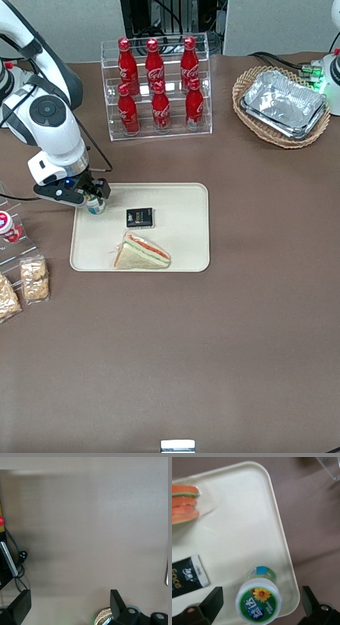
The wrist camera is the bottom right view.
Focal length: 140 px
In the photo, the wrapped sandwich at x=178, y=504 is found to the left of the gripper.
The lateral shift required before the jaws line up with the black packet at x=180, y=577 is 134 millimeters left.
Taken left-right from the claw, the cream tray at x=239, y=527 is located 47 millimeters left.
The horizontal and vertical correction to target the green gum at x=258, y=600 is 7 millimeters left and 17 millimeters down.
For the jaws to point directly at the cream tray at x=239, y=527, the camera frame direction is up.
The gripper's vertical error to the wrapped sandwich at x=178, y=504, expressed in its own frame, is 100 millimeters up.
